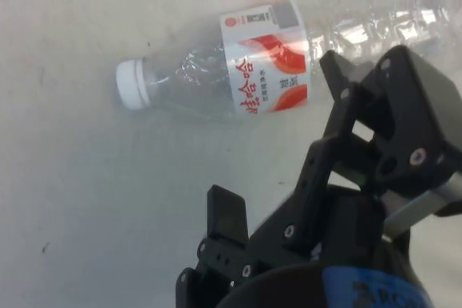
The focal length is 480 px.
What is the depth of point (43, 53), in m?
0.341
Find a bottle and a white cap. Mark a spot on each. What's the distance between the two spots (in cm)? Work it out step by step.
Bottle: pixel (246, 61), depth ≈ 28.6 cm
White cap: pixel (132, 84), depth ≈ 31.0 cm
Gap in the image plane ≈ 7.2 cm
Depth gap = 31.0 - 28.6 = 2.4 cm
Total distance = sqrt(gap in the image plane^2 + depth gap^2) = sqrt(7.2^2 + 2.4^2) = 7.6 cm
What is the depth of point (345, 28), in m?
0.283
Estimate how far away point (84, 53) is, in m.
0.342
